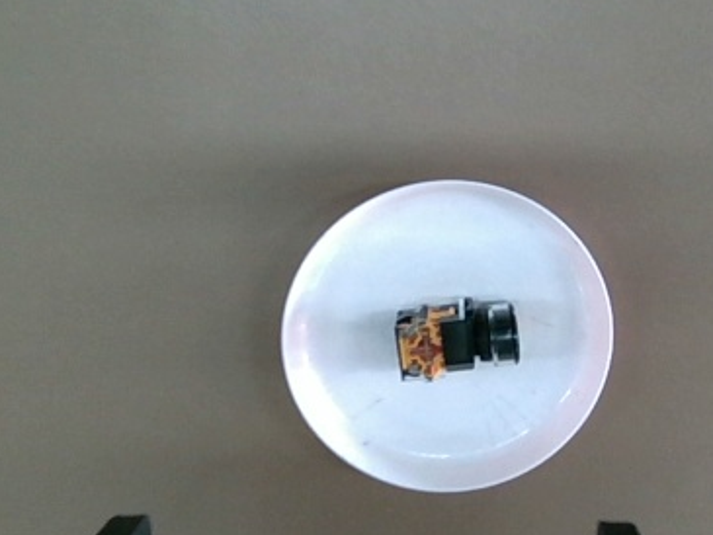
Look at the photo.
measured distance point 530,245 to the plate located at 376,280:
89 millimeters
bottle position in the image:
not in view
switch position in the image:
454,336
